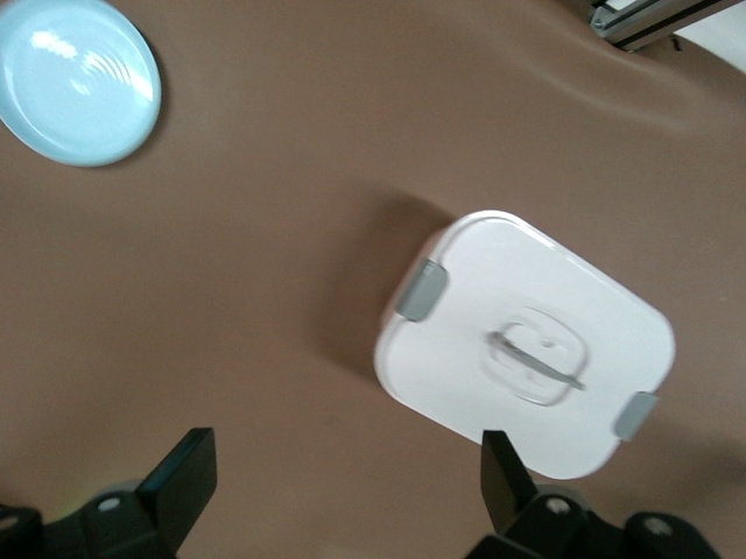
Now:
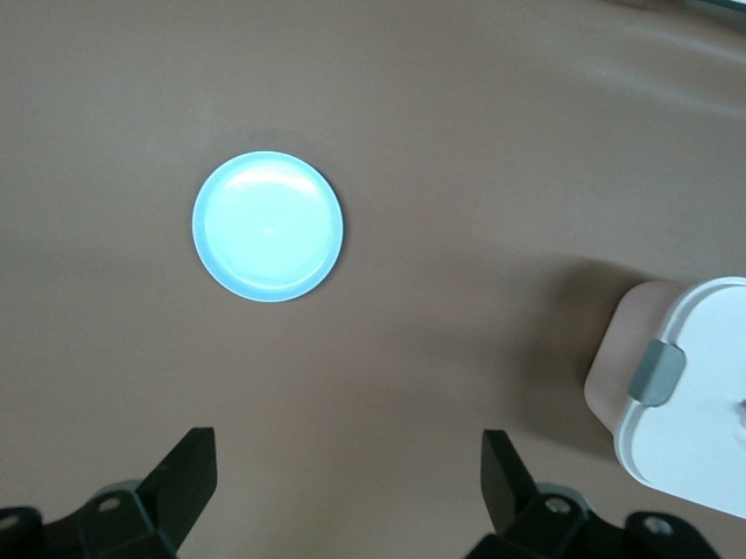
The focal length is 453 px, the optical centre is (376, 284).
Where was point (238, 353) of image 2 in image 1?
[23, 214]
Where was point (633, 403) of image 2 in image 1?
[396, 317]
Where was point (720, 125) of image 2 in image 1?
[545, 94]
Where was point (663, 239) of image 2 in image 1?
[480, 190]
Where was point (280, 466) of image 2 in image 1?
[55, 347]
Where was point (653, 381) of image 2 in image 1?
[414, 295]
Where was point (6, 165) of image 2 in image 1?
out of view
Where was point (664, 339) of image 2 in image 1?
[433, 258]
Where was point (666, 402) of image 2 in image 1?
[424, 319]
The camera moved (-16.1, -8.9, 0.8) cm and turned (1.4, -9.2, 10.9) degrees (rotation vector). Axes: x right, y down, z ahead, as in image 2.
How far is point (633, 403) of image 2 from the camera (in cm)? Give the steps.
Match in image 1: (396, 317)
Lens distortion: small
Corrected for the turn = (396, 317) rotated by (-1.4, 9.2, -10.9) degrees = (477, 317)
Parallax in x = 477 − 633 = -156 px
Pixels from centre = 477 − 376 = 101 px
Depth = (focal length × move right − pixels from centre × move ahead) ÷ parallax = (453 × (-16.1) − 101 × 0.8) ÷ (-156) = (-7293.3 − 80.8) ÷ (-156) = -7374.1 ÷ (-156) = 47.3 cm
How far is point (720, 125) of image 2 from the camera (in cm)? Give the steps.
Match in image 1: (545, 94)
Lens distortion: small
Corrected for the turn = (545, 94) rotated by (-1.4, 9.2, -10.9) degrees = (589, 57)
Parallax in x = 589 − 720 = -131 px
Pixels from centre = 589 − 376 = 213 px
Depth = (focal length × move right − pixels from centre × move ahead) ÷ parallax = (453 × (-16.1) − 213 × 0.8) ÷ (-131) = (-7293.3 − 170.4) ÷ (-131) = -7463.7 ÷ (-131) = 57.0 cm
